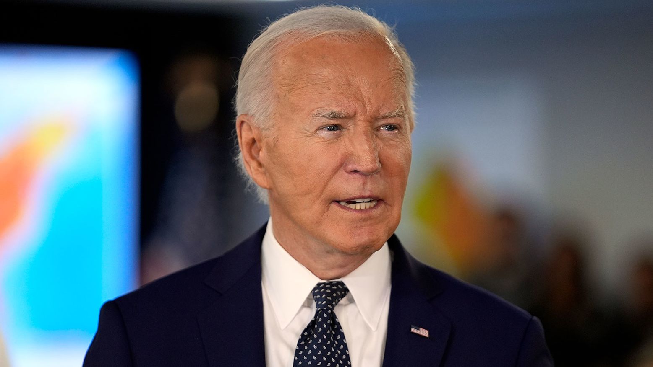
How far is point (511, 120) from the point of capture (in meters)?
11.6

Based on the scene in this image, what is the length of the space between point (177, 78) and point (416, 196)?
2.07m

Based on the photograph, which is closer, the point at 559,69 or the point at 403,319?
the point at 403,319

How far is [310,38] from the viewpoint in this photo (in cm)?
399

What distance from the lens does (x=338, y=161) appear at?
380cm

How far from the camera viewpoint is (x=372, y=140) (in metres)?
3.81

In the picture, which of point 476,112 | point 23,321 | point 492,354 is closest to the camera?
point 492,354

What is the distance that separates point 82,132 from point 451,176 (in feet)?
9.60

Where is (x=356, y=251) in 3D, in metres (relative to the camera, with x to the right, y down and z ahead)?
(0.07, 0.17, 3.83)

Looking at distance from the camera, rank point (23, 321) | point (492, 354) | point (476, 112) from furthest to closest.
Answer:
point (476, 112) > point (23, 321) > point (492, 354)

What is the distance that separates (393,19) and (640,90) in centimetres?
193

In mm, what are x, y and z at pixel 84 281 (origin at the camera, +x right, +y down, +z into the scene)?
(-1608, 651, 10219)

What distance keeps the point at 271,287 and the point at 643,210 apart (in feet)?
24.8

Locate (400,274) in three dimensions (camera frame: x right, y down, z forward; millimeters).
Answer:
(202, 249, 4199)

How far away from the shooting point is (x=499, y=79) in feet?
38.3

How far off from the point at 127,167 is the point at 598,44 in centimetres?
362

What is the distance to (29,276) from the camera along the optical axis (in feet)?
33.0

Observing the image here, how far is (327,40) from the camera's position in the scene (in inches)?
156

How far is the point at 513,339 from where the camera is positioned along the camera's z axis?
401cm

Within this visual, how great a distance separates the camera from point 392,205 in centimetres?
390

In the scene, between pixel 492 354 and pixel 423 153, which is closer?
pixel 492 354

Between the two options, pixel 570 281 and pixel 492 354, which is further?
pixel 570 281

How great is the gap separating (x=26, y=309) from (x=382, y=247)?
614 cm
